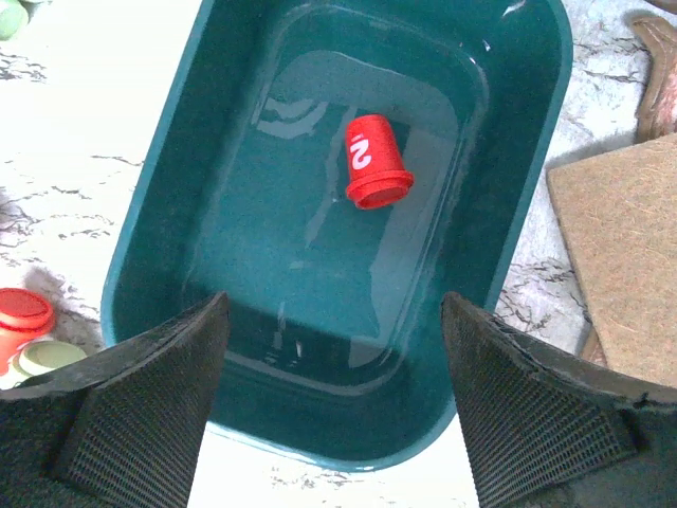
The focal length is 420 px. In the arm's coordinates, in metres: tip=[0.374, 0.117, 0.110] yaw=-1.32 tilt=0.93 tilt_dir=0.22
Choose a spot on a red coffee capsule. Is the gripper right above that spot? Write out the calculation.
Red coffee capsule: pixel (382, 180)
Where the gripper would land: (325, 296)
Error right in the image ≈ 0.029 m
Error up in the image ≈ 0.061 m
Image right, in the arm's axes = (cos(yaw), sin(yaw)) = (cos(-1.32), sin(-1.32)) = (0.248, -0.969)
Image up, in the arm's axes = (-sin(yaw), cos(yaw)) = (0.969, 0.248)
Move = error right * image right + error up * image up = 0.029 * (0.248, -0.969) + 0.061 * (0.969, 0.248) = (0.066, -0.013) m
Goal = tip + move = (0.374, 0.117) + (0.066, -0.013) = (0.440, 0.104) m
Distance to move = sqrt(0.066^2 + (-0.013)^2) = 0.067 m
Lined up (within 0.02 m)? 0.067 >= 0.02, so no
